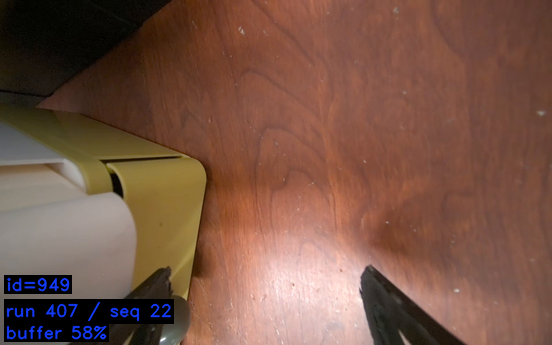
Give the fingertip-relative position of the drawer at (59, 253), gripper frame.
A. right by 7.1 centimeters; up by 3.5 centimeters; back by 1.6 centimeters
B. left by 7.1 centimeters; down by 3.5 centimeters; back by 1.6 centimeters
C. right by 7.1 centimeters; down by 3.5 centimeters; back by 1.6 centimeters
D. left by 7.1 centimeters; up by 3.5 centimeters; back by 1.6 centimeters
D
